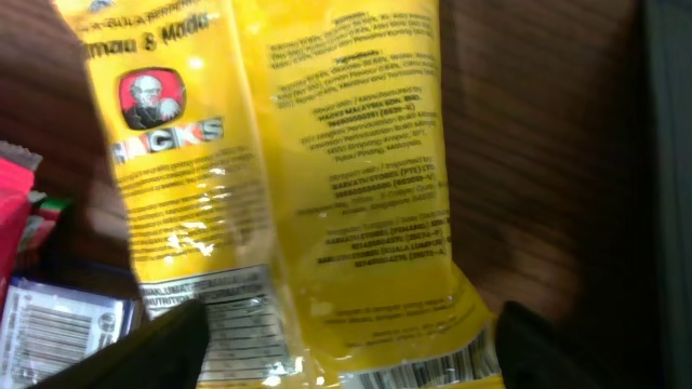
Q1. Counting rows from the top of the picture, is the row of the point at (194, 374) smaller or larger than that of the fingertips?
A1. The row number is larger for the point at (194, 374).

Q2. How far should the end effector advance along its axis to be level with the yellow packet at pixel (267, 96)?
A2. That'd be 1.9 cm.

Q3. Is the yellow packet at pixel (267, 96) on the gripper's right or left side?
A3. left

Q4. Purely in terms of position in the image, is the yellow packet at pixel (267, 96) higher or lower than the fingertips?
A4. The yellow packet at pixel (267, 96) is higher in the image.

